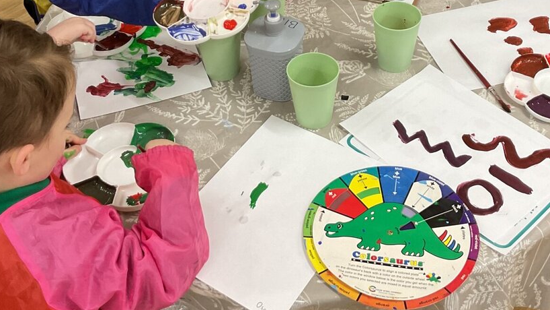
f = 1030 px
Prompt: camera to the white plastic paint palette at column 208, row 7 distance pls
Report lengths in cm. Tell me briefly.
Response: 155 cm, roughly.

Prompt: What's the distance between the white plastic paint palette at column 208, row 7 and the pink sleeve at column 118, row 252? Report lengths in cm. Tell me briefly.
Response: Close to 43 cm.

